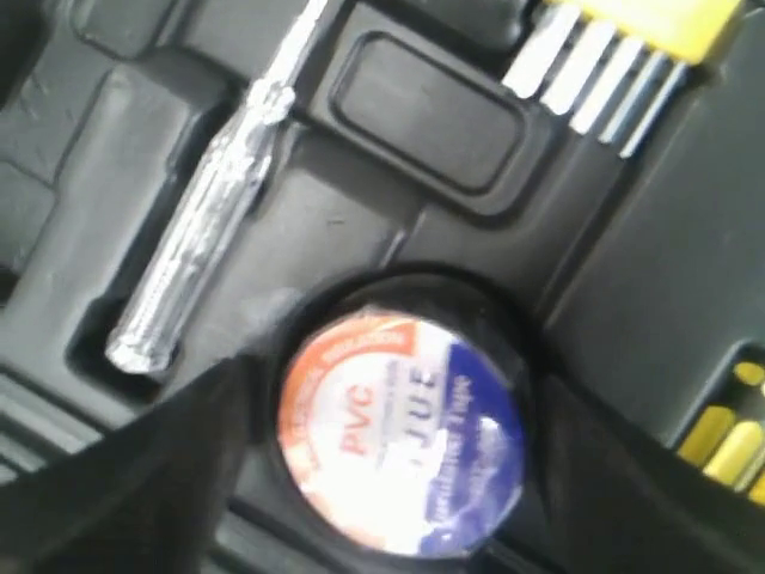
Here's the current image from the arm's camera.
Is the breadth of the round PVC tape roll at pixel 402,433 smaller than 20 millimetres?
no
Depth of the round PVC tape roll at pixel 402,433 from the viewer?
roughly 108 millimetres
